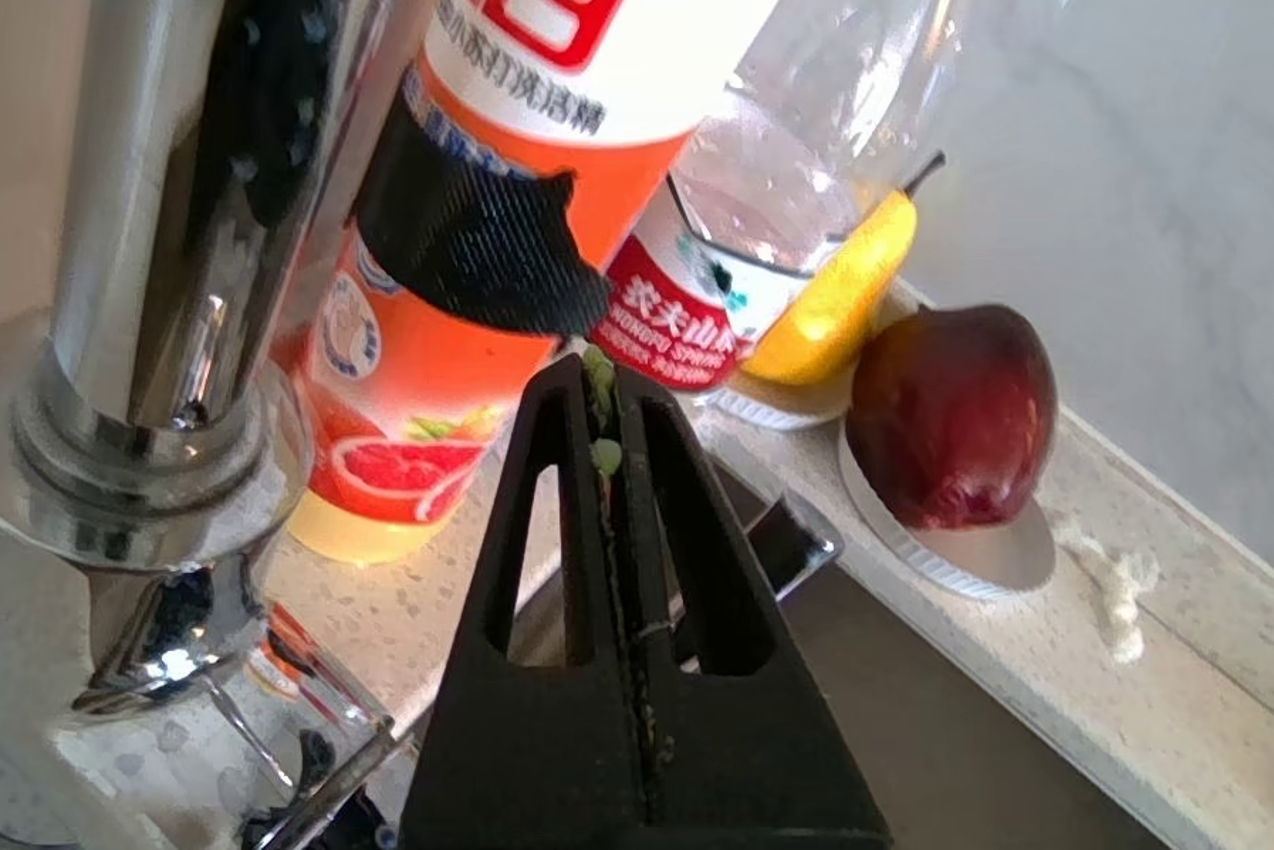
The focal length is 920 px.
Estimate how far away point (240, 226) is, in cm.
9.0
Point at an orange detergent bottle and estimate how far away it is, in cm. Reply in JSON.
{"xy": [433, 364], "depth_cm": 19.2}
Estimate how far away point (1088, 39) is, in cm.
34.0
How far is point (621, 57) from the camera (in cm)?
14.5
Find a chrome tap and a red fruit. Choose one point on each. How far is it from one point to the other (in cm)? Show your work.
Chrome tap: at (166, 272), depth: about 9.1 cm
Red fruit: at (949, 415), depth: about 34.2 cm
Gap in the image plane: about 19.9 cm
Depth gap = 34.2 - 9.1 = 25.1 cm
Straight-line distance = sqrt(gap in the image plane^2 + depth gap^2) = sqrt(19.9^2 + 25.1^2) = 32.0 cm
